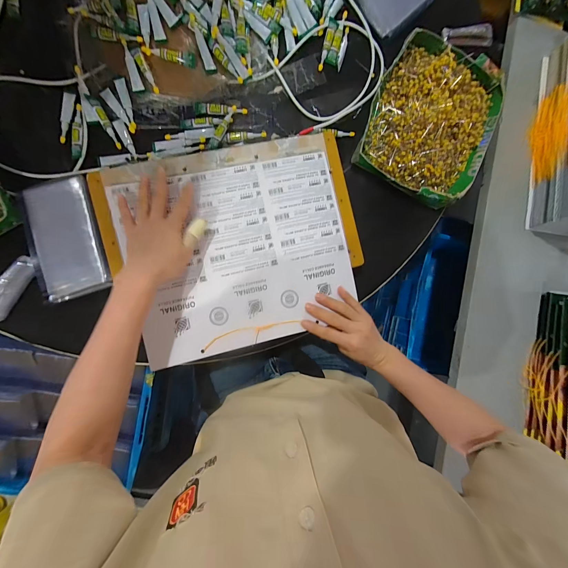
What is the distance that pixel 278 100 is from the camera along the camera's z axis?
0.445 meters

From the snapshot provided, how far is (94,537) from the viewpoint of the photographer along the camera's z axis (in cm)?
19.5

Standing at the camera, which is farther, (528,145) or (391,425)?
(528,145)

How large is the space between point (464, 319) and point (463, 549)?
39.5cm

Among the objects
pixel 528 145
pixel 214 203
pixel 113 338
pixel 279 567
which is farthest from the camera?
pixel 528 145

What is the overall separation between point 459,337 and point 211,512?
0.480 m

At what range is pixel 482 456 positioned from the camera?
0.287 meters

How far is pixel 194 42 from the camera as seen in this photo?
41.2 centimetres

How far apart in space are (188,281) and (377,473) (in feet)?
1.047

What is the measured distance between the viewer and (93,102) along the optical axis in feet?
1.286

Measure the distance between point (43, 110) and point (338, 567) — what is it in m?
0.605

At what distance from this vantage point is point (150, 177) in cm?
36.4

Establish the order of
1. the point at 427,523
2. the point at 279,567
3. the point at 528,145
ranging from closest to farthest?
1. the point at 279,567
2. the point at 427,523
3. the point at 528,145

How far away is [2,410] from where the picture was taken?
1.591ft

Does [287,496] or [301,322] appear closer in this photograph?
[287,496]

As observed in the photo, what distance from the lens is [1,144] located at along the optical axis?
1.233ft

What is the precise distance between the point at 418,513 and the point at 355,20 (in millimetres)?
664

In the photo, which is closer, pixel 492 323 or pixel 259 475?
pixel 259 475

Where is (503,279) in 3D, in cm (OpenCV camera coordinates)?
(40.6, -0.8, 48.9)

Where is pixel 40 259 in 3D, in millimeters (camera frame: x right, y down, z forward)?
(-345, -35, 373)

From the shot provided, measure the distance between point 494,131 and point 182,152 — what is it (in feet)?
1.724

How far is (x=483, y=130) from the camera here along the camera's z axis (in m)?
0.455

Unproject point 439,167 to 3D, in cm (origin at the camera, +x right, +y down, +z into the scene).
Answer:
(26.3, -19.7, 44.5)
